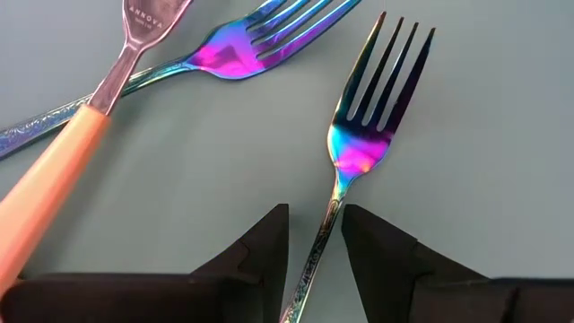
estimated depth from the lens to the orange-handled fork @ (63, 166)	4 inches.
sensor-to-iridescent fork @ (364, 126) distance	4 inches.
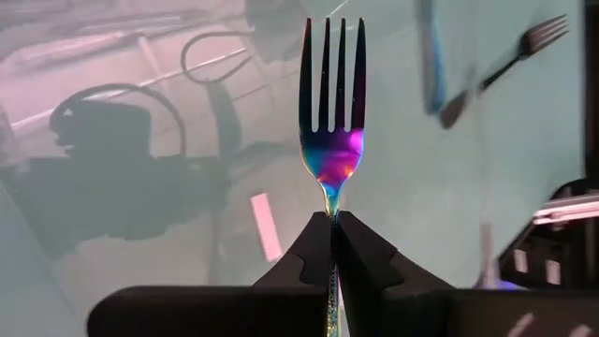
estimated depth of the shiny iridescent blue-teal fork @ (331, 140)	4 inches.
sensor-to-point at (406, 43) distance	8 inches.
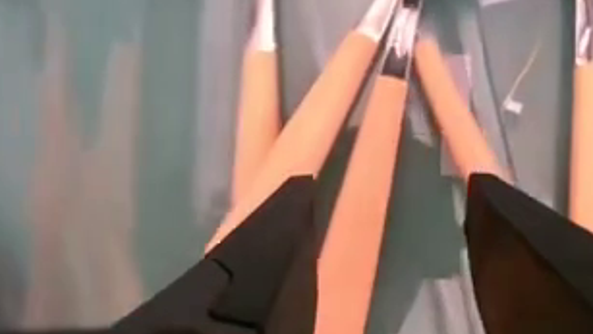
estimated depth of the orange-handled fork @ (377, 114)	8 inches.
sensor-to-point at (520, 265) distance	3 inches.
